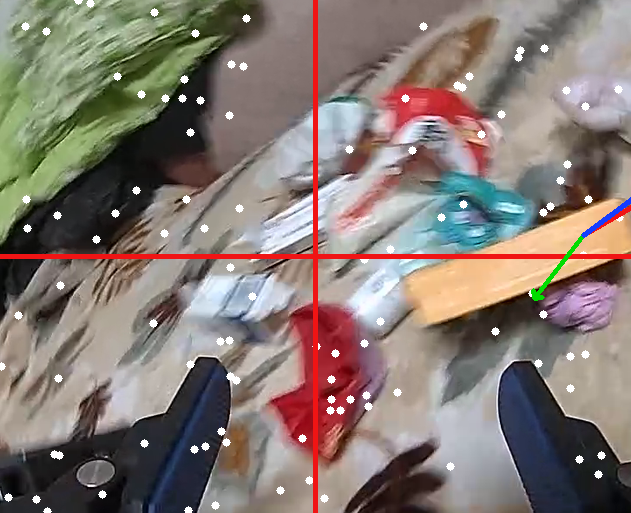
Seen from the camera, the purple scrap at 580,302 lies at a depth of 21.0 centimetres.
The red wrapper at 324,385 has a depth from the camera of 28.0 centimetres.
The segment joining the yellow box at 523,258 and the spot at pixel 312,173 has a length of 25.9 centimetres.
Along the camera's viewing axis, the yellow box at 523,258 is 20.8 centimetres out.
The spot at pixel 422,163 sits 33.4 centimetres from the camera.
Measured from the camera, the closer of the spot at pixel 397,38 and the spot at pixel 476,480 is the spot at pixel 476,480.
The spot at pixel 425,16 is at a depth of 57.8 centimetres.
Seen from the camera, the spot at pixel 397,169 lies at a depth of 33.9 centimetres.
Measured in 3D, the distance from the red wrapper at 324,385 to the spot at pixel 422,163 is 15.3 centimetres.
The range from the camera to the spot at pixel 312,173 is 44.1 centimetres.
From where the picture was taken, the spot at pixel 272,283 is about 36.6 centimetres away.
